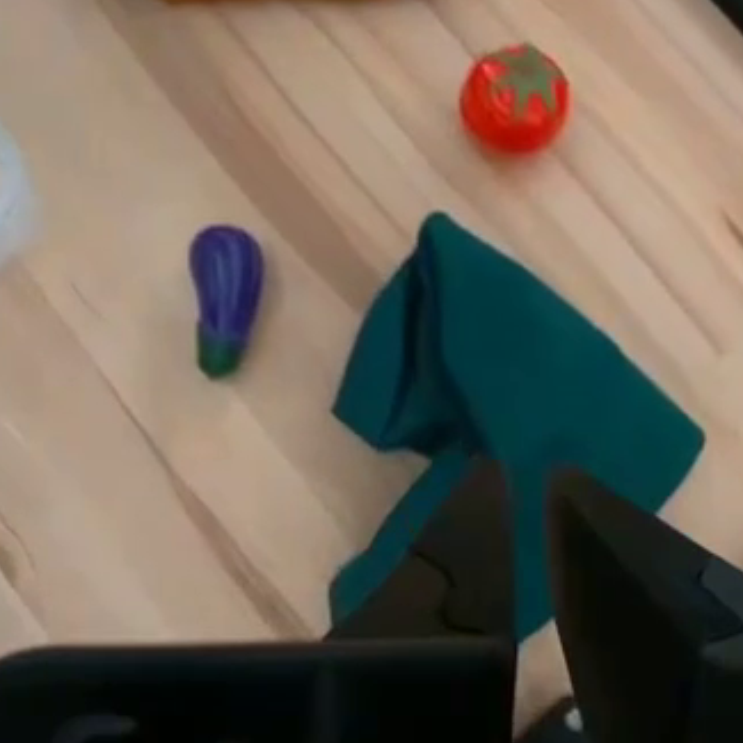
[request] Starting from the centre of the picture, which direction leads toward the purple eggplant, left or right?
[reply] left
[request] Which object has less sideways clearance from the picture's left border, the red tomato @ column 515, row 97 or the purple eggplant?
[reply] the purple eggplant
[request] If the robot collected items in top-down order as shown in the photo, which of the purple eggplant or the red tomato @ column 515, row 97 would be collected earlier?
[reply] the red tomato
